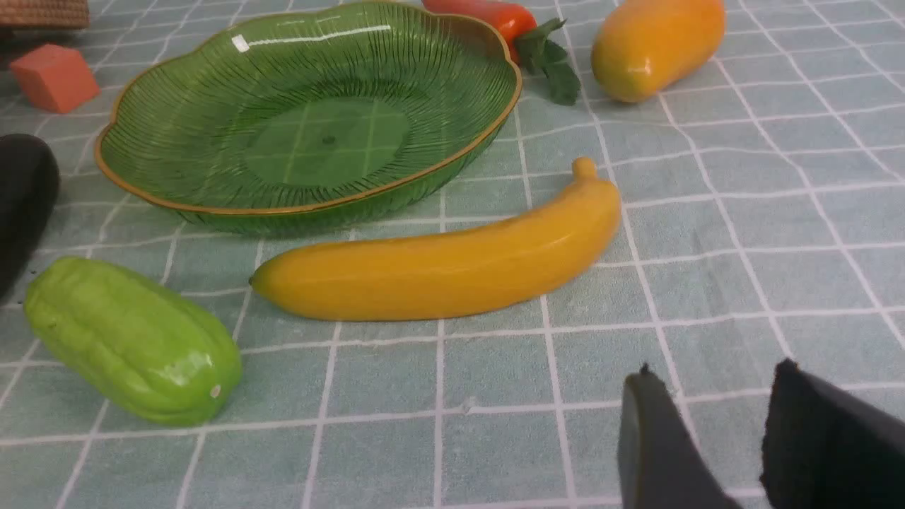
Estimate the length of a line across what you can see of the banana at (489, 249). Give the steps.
Physical size ≈ 16.0 cm
Edge pixels: (290, 313), (620, 208)
Size in the image = sqrt((620 - 290)^2 + (313 - 208)^2) = 346 px
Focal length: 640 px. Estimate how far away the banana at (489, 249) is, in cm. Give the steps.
Distance = focal length * physical size / size in the image = 640 * 16.0 / 346 = 29.6 cm
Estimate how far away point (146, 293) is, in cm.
26.4
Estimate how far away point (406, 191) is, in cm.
32.0
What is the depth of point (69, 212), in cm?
38.2
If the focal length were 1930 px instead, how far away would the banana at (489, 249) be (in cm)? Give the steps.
Distance = focal length * physical size / size in the image = 1930 * 16.0 / 346 = 89.2 cm
